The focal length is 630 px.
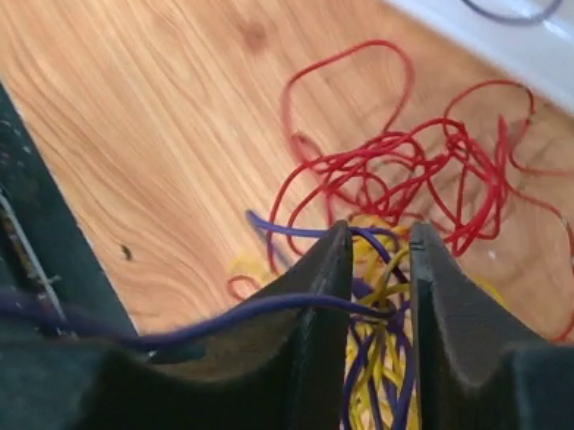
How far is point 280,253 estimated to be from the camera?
26.8cm

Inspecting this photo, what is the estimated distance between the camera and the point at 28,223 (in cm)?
33.3

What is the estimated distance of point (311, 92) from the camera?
273 millimetres

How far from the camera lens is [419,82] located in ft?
0.834

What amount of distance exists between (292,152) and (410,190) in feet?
0.180

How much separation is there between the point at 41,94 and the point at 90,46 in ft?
0.109

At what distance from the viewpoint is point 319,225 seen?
26.3 cm

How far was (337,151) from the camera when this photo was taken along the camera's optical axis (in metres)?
0.264

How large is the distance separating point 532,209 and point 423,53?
0.261 ft

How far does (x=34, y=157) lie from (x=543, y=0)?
9.78 inches

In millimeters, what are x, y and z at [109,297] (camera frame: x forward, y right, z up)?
(300, -76, -35)

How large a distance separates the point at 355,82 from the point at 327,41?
0.024 meters

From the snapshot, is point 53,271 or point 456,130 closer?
point 456,130

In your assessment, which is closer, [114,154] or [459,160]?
[459,160]

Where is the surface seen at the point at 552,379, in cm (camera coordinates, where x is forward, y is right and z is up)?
(3.1, 1.4, -0.9)

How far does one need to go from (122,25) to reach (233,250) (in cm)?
12.7

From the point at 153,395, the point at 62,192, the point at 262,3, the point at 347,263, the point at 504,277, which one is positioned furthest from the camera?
the point at 62,192

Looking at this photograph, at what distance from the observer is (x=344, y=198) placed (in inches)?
10.21

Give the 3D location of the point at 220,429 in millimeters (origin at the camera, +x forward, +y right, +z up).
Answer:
(52, -5, -16)

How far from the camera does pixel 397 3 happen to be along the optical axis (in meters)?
0.228

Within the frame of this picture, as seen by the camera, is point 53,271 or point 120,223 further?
point 53,271

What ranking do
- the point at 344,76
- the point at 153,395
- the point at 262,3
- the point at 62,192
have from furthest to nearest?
the point at 62,192
the point at 262,3
the point at 344,76
the point at 153,395

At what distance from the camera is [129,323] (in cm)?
29.4
